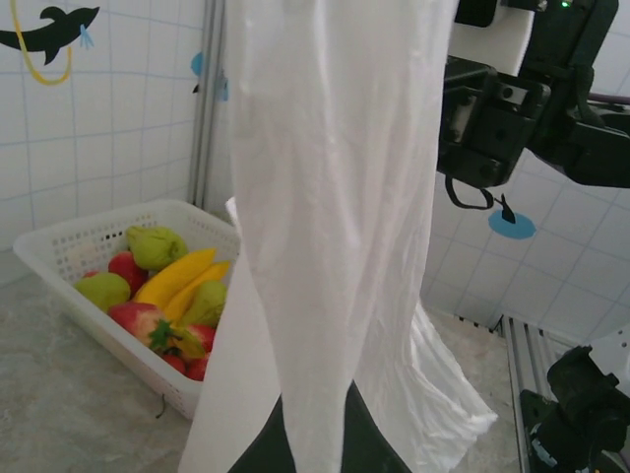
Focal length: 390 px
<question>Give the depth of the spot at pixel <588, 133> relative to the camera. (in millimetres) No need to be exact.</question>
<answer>about 276 mm</answer>
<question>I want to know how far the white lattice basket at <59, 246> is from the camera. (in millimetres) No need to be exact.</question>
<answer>about 514 mm</answer>
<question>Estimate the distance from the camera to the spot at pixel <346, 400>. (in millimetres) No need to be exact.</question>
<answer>about 68 mm</answer>
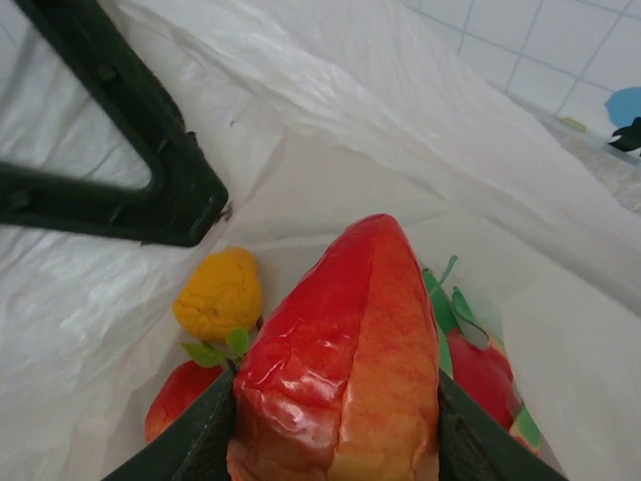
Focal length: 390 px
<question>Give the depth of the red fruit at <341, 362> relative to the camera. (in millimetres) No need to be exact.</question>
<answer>about 76 mm</answer>
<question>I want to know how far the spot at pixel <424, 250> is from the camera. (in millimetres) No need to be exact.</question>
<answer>about 352 mm</answer>
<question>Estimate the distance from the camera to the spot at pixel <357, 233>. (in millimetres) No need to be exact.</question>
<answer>about 98 mm</answer>
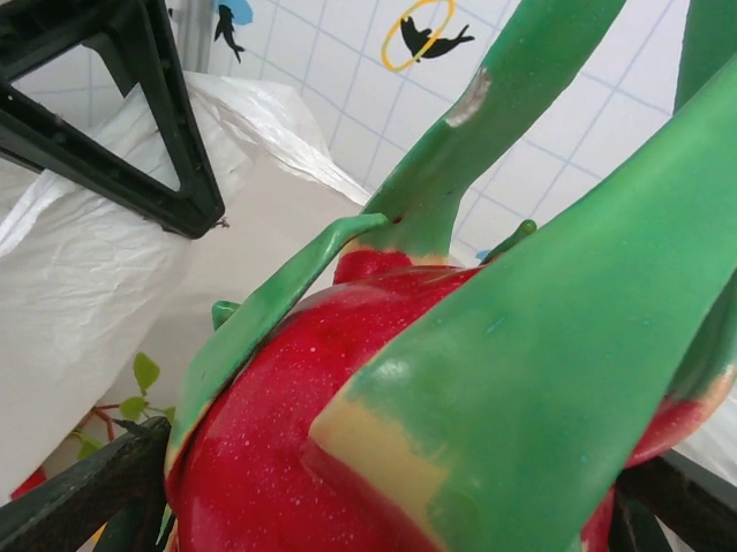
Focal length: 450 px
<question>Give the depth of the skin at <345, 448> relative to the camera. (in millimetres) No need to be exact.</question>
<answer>about 63 mm</answer>
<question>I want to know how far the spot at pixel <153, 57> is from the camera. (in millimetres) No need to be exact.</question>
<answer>about 119 mm</answer>
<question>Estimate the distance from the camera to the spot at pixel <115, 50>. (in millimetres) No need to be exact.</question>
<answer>about 127 mm</answer>
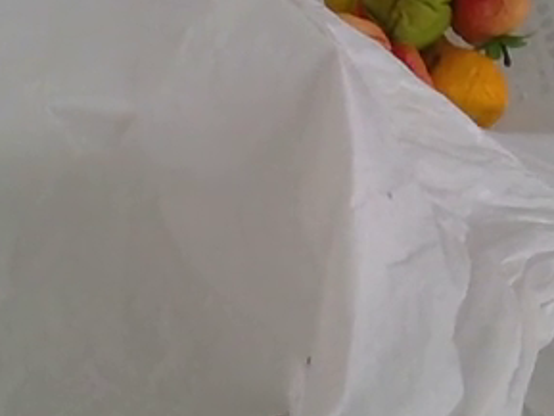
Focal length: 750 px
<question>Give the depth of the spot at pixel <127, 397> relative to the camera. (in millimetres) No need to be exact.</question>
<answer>about 285 mm</answer>
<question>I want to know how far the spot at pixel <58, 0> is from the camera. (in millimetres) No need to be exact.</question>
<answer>about 246 mm</answer>
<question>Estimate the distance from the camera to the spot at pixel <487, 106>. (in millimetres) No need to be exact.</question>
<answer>about 462 mm</answer>
